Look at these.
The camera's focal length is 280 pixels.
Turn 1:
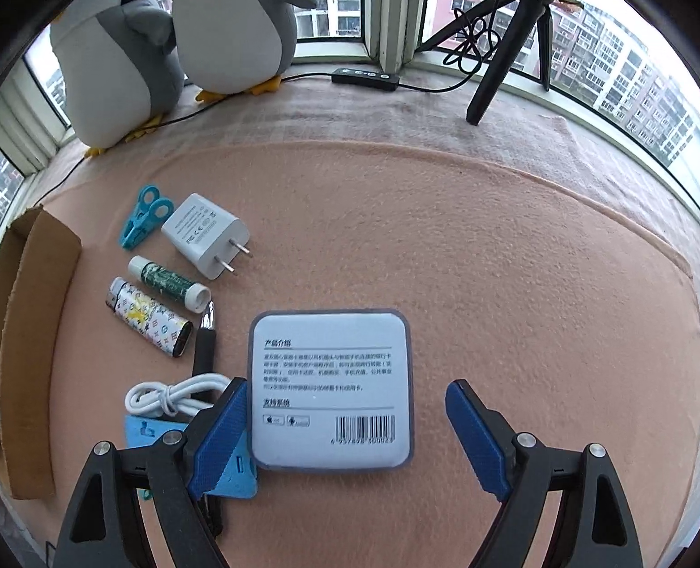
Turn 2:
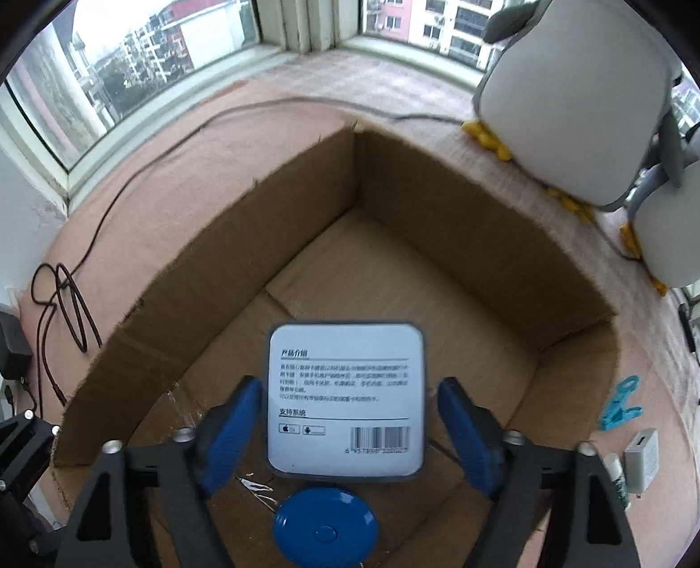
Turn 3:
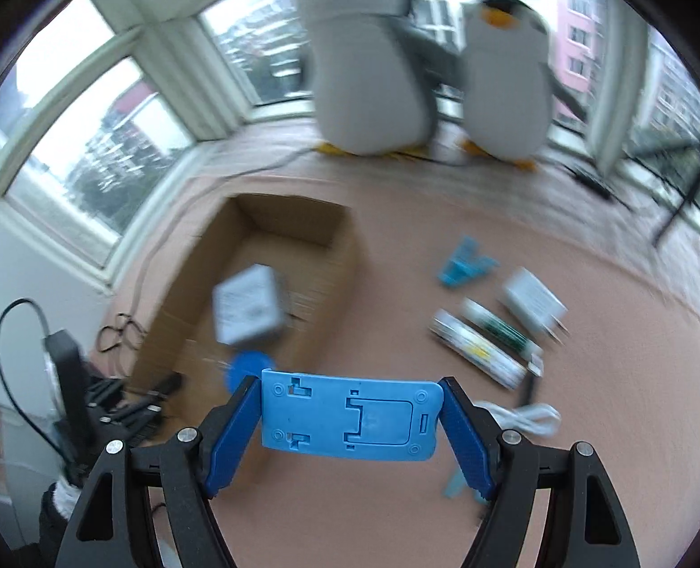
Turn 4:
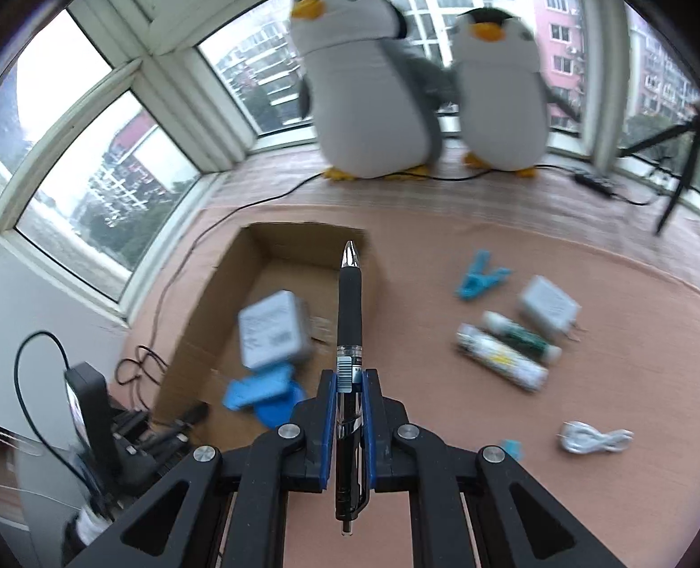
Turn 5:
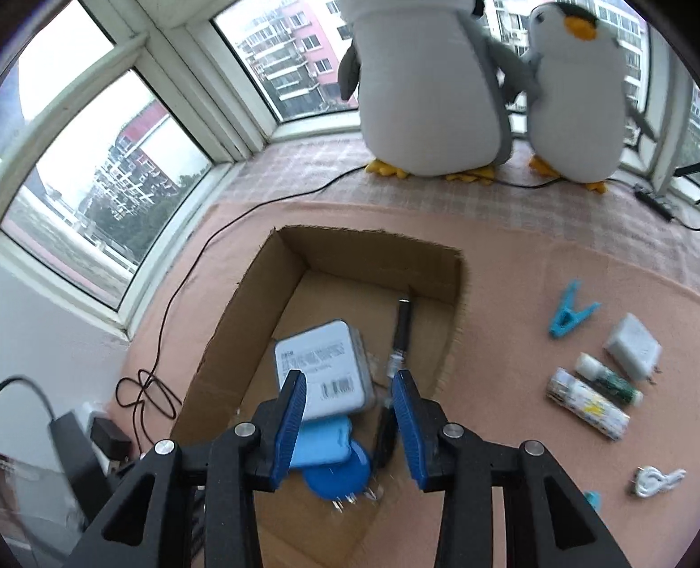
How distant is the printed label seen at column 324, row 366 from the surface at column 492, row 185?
My estimate is 25.6 centimetres.
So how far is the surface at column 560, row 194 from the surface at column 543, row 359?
19.1 centimetres
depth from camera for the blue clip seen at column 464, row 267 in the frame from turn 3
22.7 centimetres or so.
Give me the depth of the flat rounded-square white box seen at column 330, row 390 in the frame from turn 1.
About 10.3 centimetres from the camera.
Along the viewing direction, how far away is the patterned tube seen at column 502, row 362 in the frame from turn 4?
Around 19.0 centimetres.
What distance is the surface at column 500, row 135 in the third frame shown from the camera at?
Roughly 25.3 centimetres.
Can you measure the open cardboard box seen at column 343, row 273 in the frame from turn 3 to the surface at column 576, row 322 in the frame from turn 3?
The distance is about 21.6 centimetres.
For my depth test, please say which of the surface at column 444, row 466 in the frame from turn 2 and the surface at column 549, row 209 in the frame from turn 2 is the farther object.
The farther one is the surface at column 549, row 209 in the frame from turn 2.
